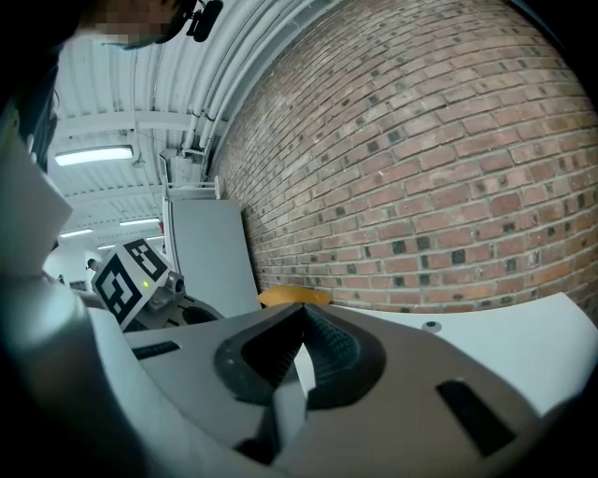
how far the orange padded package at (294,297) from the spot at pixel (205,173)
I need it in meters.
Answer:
2.518 meters
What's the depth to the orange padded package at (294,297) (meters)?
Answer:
0.542 meters
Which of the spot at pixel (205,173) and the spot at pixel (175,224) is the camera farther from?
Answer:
The spot at pixel (205,173)
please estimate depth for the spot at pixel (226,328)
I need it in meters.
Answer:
0.064 meters
